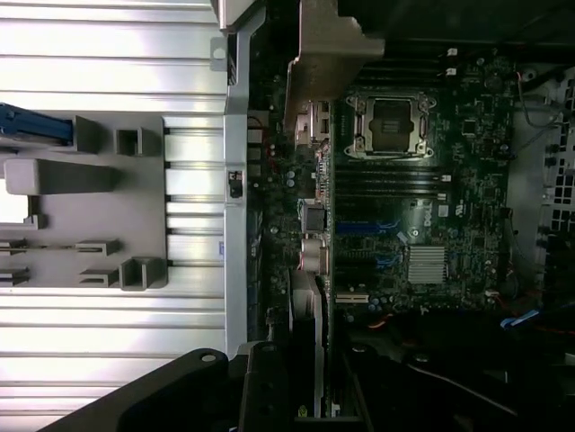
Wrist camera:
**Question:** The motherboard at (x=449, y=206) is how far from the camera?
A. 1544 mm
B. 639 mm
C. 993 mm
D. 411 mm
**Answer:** D

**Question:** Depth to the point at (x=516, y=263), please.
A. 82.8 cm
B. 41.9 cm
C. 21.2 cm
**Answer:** B

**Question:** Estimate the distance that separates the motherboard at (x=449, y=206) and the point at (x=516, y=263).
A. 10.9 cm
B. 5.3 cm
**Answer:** A

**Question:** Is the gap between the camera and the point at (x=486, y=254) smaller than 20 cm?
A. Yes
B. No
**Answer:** B

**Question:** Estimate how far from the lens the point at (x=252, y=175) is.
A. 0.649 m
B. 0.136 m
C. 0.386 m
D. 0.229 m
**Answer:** C

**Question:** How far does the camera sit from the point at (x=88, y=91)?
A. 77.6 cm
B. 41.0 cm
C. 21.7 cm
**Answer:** B

